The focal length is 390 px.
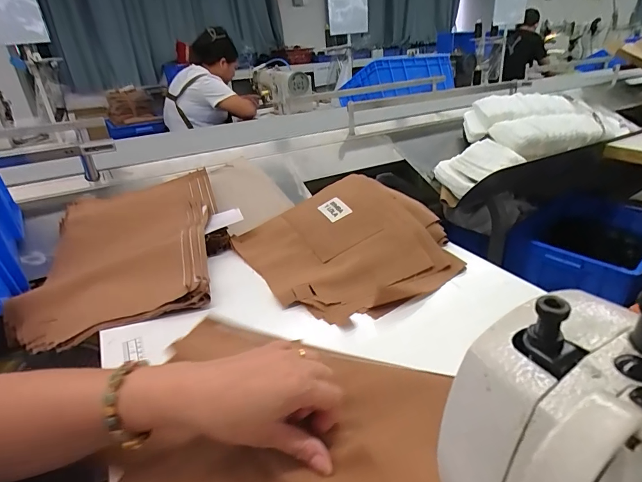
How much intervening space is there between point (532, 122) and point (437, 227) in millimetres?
687

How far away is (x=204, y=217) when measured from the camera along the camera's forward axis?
743 millimetres

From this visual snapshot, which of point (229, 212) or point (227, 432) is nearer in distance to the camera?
point (227, 432)

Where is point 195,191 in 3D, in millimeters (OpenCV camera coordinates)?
(-272, -106, 838)

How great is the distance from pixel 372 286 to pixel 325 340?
0.111 metres

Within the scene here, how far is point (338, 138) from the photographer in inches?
45.28

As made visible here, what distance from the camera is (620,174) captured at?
1455mm

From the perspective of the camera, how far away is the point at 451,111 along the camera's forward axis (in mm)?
1316

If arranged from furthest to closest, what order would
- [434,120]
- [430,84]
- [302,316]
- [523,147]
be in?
[430,84]
[434,120]
[523,147]
[302,316]

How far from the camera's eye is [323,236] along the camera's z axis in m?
0.624

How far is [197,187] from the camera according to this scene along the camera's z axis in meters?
0.851

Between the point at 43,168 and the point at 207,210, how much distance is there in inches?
15.65

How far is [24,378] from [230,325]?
208mm

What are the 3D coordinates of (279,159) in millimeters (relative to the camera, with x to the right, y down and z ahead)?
(-113, -217, 1034)

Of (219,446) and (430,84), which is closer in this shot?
(219,446)

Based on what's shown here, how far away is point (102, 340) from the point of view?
0.494 m

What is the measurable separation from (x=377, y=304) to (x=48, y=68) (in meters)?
1.613

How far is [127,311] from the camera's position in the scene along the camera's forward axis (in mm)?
517

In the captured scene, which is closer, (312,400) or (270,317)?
(312,400)

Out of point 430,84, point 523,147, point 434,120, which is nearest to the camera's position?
point 523,147

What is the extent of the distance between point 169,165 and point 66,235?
0.955 feet

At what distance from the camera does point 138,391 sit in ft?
0.991

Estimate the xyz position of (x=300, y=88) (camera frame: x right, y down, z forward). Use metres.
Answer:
(-0.102, -0.750, 1.893)
